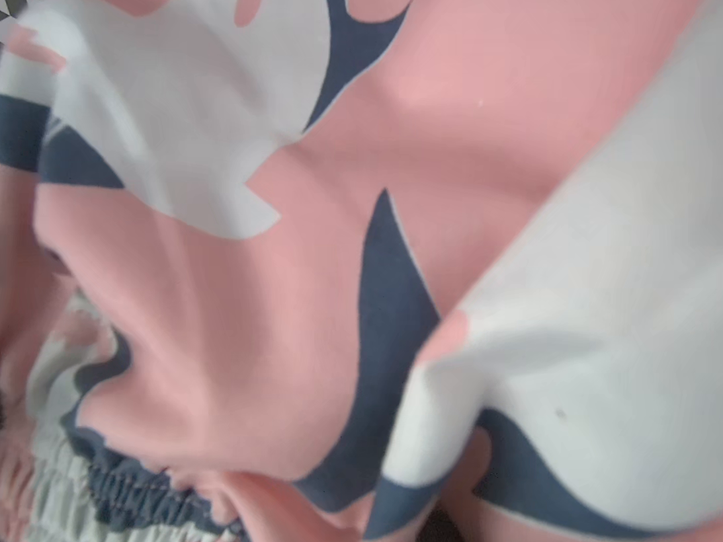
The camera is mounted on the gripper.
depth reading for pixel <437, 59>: 8.5 cm
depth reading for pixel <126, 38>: 8.5 cm
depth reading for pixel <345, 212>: 7.8 cm
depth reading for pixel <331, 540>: 8.2 cm
